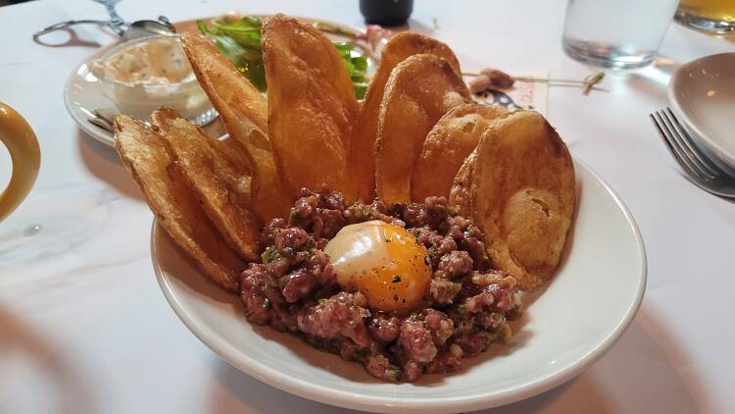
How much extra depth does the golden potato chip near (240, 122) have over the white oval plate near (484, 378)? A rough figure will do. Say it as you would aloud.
nine centimetres

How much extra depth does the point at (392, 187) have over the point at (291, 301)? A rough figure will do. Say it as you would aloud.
seven centimetres

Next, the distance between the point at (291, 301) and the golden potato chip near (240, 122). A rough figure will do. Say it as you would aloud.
eleven centimetres

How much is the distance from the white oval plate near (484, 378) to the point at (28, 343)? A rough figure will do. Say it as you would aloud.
twenty-two centimetres

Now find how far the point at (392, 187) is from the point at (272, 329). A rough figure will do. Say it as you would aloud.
ten centimetres

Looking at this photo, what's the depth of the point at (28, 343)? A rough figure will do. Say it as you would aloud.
thirty-nine centimetres

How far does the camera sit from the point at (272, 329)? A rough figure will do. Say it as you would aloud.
thirty-six centimetres

